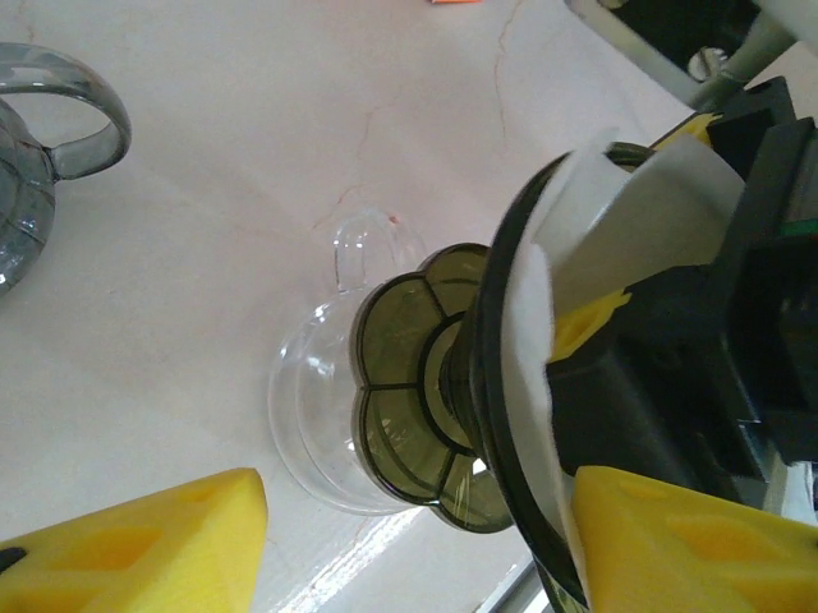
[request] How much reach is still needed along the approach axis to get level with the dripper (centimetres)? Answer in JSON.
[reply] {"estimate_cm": 6.3}
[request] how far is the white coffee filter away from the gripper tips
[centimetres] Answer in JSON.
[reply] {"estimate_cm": 8.2}
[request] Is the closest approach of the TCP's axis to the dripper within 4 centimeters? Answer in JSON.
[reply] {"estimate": true}
